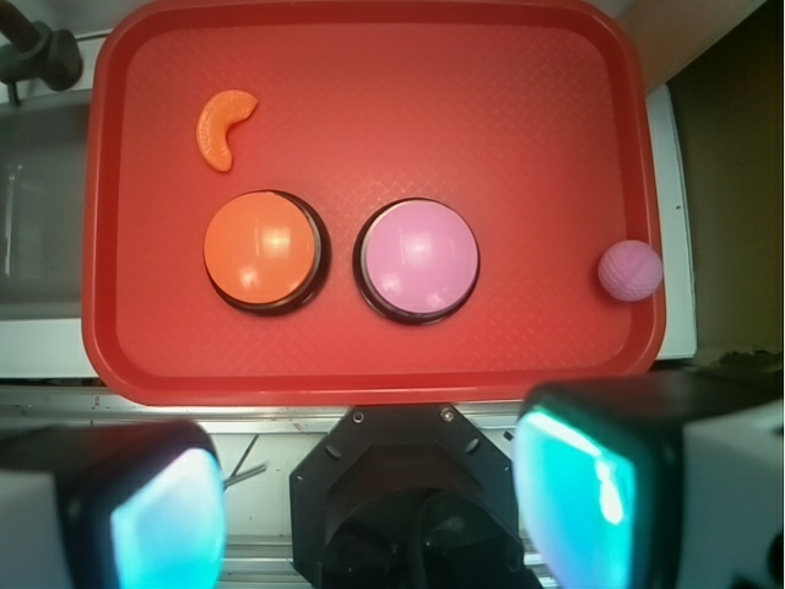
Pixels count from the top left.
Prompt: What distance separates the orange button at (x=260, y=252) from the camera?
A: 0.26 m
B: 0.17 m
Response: A

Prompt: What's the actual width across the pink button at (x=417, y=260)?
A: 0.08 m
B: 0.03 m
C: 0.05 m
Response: A

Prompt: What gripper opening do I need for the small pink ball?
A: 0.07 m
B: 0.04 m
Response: B

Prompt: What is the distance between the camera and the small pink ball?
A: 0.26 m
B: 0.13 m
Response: A

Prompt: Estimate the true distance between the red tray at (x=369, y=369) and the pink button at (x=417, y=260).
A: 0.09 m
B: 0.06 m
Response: A

